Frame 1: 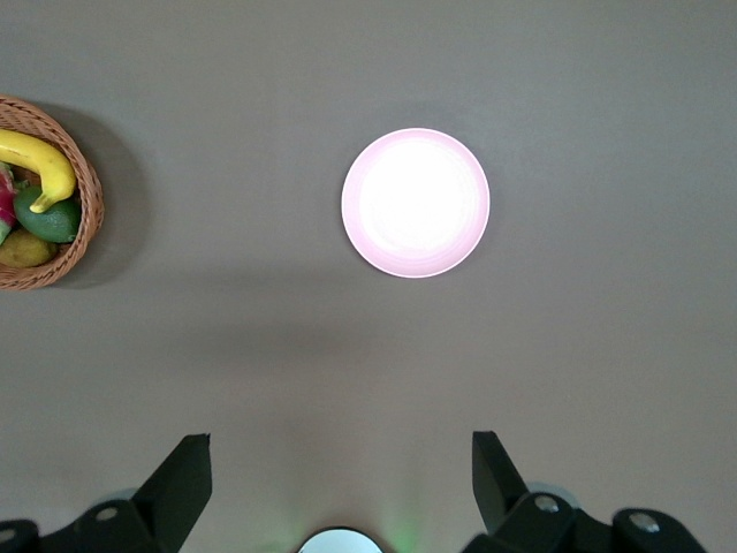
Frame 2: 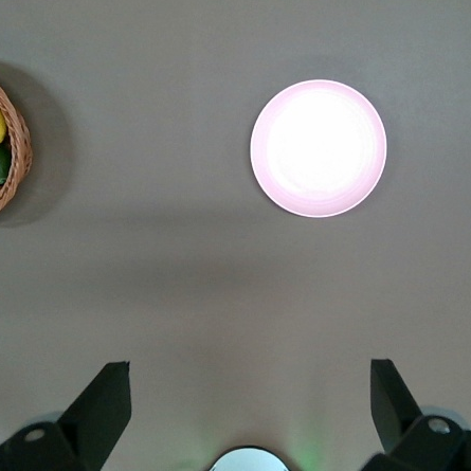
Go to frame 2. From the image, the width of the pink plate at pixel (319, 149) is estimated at 0.20 metres.
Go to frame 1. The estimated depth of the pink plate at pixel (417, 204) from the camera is 0.61 metres.
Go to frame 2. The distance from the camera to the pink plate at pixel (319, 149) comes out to 0.61 metres.
